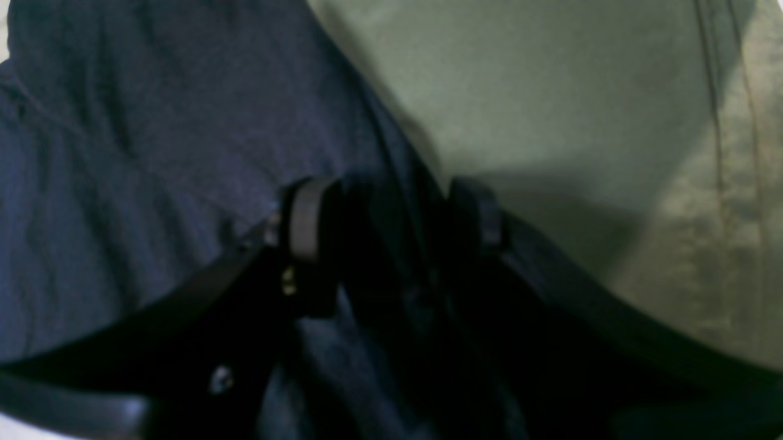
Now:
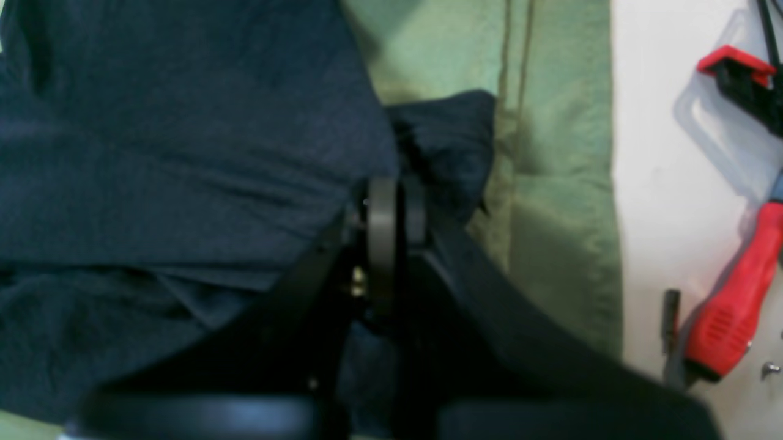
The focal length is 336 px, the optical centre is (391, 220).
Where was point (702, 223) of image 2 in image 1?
out of view
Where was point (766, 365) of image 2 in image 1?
out of view
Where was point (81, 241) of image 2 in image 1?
out of view
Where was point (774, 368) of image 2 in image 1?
out of view
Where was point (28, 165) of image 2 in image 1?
out of view
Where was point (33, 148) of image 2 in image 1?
out of view
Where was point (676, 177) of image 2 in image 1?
out of view
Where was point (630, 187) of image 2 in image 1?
out of view
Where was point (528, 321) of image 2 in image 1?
on the gripper
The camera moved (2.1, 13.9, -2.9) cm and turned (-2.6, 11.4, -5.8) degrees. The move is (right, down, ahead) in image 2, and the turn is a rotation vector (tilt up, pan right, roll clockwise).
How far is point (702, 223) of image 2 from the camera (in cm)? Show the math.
Same point in image 1: out of view, so can't triangulate
Depth ≈ 15.6 cm
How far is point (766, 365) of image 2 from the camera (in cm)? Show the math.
Same point in image 1: out of view, so can't triangulate
Depth ≈ 15.5 cm
